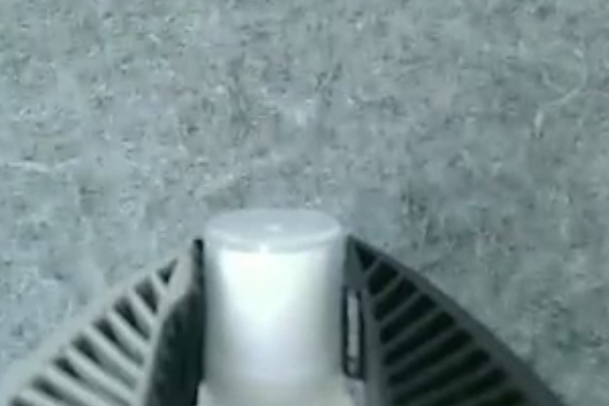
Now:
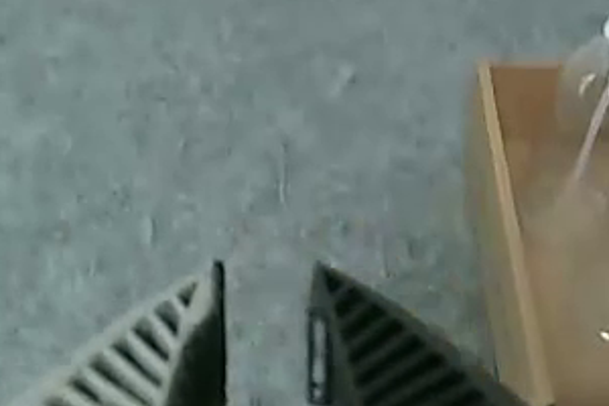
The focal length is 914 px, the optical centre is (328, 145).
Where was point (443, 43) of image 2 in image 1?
out of view
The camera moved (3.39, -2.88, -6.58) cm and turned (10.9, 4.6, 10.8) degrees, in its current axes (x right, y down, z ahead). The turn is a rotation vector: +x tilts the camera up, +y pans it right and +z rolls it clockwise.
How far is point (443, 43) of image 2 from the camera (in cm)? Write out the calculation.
Match in image 1: out of view, so can't triangulate
Estimated depth: about 42.2 cm
